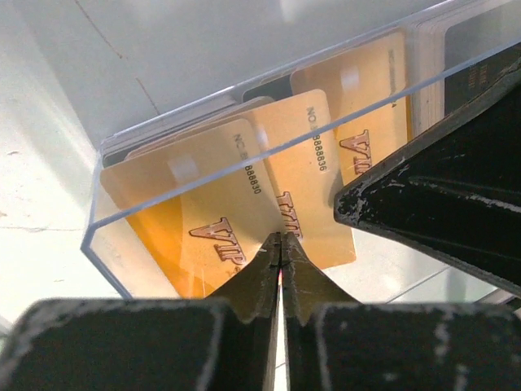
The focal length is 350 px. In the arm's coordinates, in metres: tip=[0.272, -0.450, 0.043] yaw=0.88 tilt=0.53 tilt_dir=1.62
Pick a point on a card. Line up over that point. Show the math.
Card: at (361, 76)
Where the gripper would land: (254, 204)
Offset right in the image ≈ 0.046 m
Offset up in the image ≈ 0.060 m
Image right, in the arm's axes = (cos(yaw), sin(yaw)) = (cos(0.88), sin(0.88)) = (0.637, 0.771)
Image up, in the arm's axes = (-sin(yaw), cos(yaw)) = (-0.771, 0.637)
Move = offset right × image right + offset up × image up = 0.046 × (0.637, 0.771) + 0.060 × (-0.771, 0.637) = (-0.017, 0.074) m
New position = tip + move = (0.272, -0.450) + (-0.017, 0.074) = (0.255, -0.376) m
Length of the move = √((-0.017)² + 0.074²) = 0.076 m
Already lined up (within 0.02 m)? 0.076 ≥ 0.02, so no
